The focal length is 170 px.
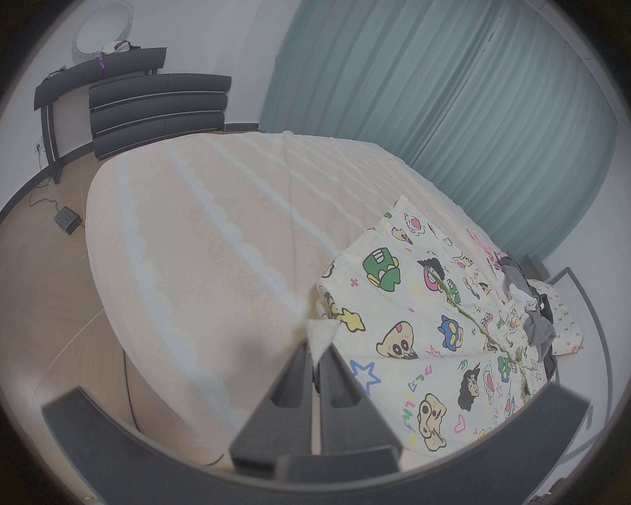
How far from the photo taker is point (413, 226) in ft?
0.960

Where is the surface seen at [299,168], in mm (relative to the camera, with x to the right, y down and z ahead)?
(-26, -149, 286)

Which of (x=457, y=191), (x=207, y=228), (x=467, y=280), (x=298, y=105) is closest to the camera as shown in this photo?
(x=207, y=228)

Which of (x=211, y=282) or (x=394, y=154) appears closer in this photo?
(x=211, y=282)

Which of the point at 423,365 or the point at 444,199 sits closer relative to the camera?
the point at 423,365

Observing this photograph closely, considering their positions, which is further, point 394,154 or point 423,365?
point 394,154

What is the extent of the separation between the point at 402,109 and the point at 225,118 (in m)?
1.619

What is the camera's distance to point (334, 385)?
0.056m

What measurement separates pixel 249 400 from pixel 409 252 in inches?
9.65

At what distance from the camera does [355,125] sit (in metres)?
1.264

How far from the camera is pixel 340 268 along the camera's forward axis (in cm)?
15.3

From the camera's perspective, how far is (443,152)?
3.333 feet

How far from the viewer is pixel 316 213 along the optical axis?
209 millimetres

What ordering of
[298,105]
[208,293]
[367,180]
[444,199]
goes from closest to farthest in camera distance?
[208,293] → [367,180] → [444,199] → [298,105]

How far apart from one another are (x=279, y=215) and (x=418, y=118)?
1.541 metres

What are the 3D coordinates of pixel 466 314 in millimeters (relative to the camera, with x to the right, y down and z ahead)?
(216, 88, 184)

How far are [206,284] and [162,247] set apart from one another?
0.166 ft

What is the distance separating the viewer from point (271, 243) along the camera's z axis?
15.1 centimetres

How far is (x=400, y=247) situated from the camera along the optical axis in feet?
0.741

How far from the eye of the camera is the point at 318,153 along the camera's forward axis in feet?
1.295

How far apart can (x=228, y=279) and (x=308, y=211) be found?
12.8 centimetres

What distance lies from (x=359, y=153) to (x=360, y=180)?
1.107 feet

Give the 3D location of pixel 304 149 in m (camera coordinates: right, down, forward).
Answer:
(-0.024, -0.252, 0.379)
